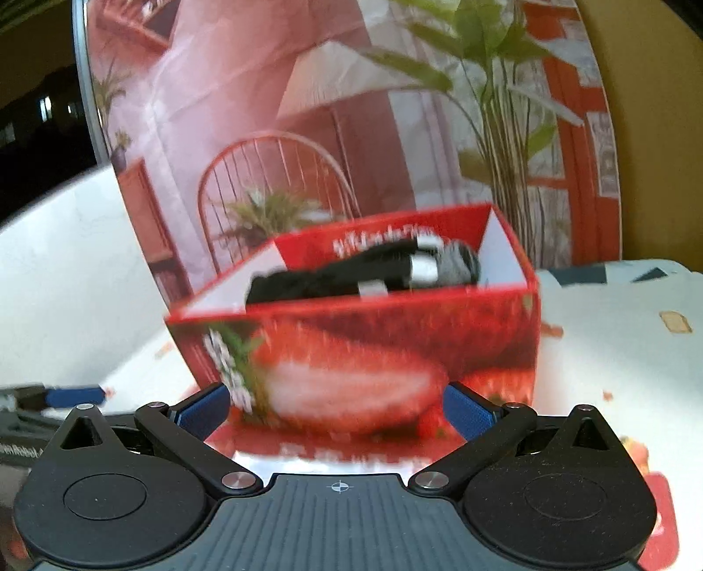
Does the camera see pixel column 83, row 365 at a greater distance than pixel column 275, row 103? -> yes
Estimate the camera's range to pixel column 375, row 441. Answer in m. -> 0.258 m
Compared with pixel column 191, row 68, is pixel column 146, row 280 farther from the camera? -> yes
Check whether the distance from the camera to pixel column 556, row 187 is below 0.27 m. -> no
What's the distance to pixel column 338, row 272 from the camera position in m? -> 0.299 m
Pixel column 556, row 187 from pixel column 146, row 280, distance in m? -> 1.304 m
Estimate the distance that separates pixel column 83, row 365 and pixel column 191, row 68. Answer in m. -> 1.111 m
